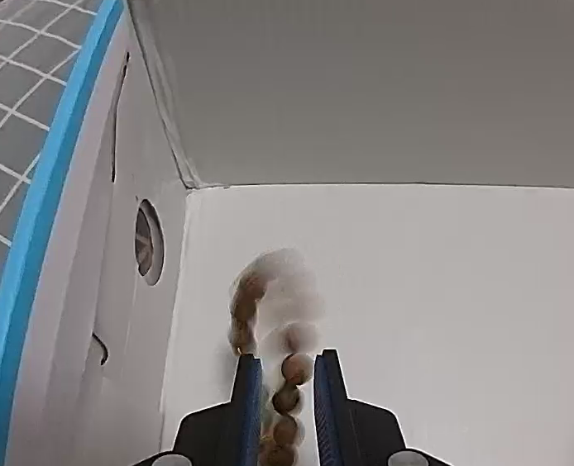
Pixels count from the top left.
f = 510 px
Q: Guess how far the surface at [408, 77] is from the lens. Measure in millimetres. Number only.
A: 196
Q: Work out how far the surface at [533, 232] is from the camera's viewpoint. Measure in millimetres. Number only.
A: 237
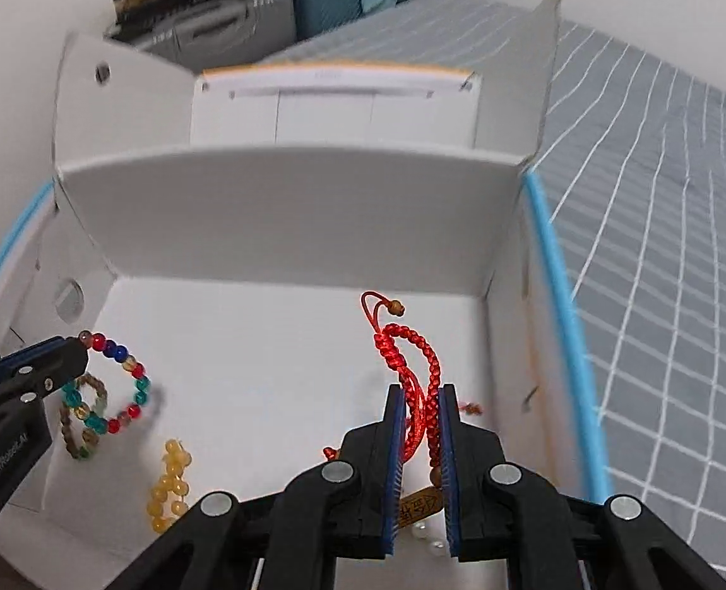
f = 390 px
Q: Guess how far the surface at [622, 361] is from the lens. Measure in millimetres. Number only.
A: 238
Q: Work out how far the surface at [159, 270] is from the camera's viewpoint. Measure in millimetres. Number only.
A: 297
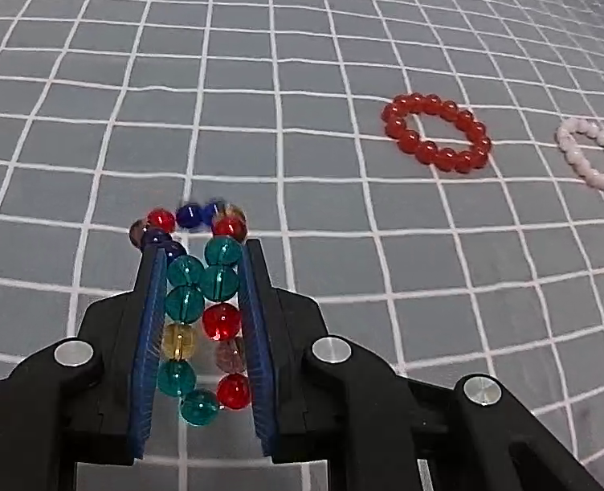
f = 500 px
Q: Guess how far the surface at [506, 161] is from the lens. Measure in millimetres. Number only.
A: 320
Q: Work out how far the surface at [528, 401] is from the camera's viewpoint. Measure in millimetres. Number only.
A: 233
